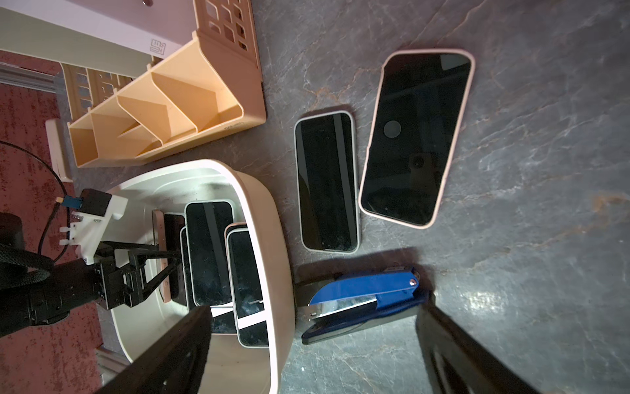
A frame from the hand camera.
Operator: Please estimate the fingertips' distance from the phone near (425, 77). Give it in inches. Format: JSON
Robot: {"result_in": 8.5}
